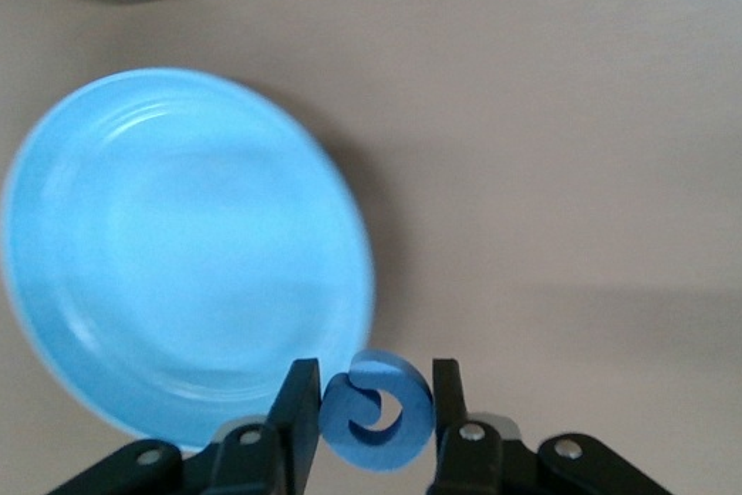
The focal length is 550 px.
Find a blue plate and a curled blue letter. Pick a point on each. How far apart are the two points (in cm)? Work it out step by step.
Blue plate: pixel (185, 251), depth ≈ 29.8 cm
Curled blue letter: pixel (353, 403), depth ≈ 13.9 cm
Gap in the image plane ≈ 11.0 cm
Depth gap = 29.8 - 13.9 = 15.9 cm
Distance = √(gap in the image plane² + depth gap²) = √(11.0² + 15.9²) = 19.3 cm
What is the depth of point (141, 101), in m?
0.272
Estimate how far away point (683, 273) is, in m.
0.259
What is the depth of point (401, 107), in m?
0.266
